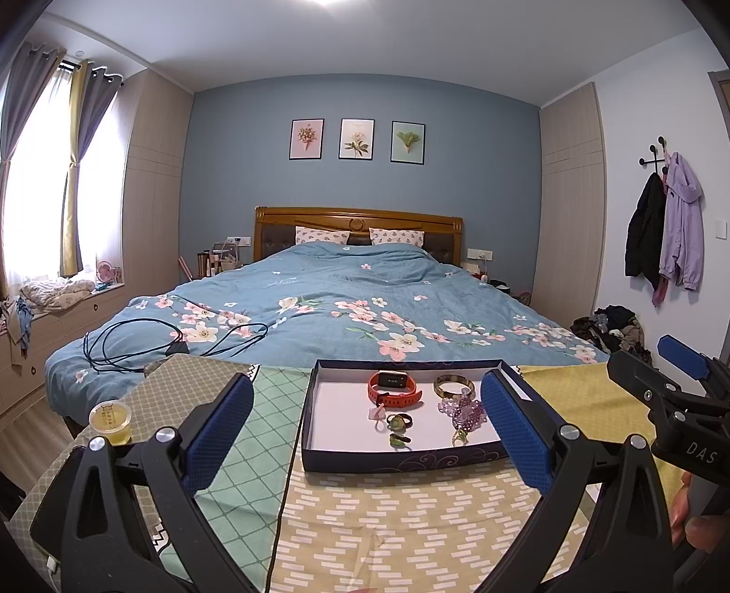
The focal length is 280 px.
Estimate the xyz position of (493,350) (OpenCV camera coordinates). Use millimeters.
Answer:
(357, 150, 727)

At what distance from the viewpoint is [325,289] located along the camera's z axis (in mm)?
1079

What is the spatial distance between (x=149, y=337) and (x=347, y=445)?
685 millimetres

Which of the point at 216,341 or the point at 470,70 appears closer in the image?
the point at 216,341

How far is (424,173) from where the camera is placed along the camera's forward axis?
2.307 meters

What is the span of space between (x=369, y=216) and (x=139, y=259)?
207.9cm

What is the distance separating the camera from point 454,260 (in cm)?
236.6

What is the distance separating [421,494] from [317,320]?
0.584m

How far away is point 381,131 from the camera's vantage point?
2220mm

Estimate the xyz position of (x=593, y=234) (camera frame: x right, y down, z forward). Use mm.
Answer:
(1746, -470, 1614)

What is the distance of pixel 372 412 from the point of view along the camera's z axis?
32.5 centimetres

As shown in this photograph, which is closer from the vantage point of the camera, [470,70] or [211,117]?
[470,70]

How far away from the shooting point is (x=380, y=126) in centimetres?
220.9

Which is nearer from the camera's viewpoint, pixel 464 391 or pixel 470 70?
pixel 464 391

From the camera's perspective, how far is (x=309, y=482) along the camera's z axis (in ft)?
0.715

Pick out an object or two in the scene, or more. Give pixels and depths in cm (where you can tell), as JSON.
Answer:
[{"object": "purple bead bracelet", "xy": [464, 409]}, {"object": "dark blue shallow box", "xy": [387, 462], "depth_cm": 23.2}, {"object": "red smartwatch", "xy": [392, 388]}, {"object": "blue floral duvet", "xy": [341, 300]}, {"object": "brown bangle", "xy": [453, 388]}]

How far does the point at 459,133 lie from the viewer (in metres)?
2.205

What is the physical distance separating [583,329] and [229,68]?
3.542 meters
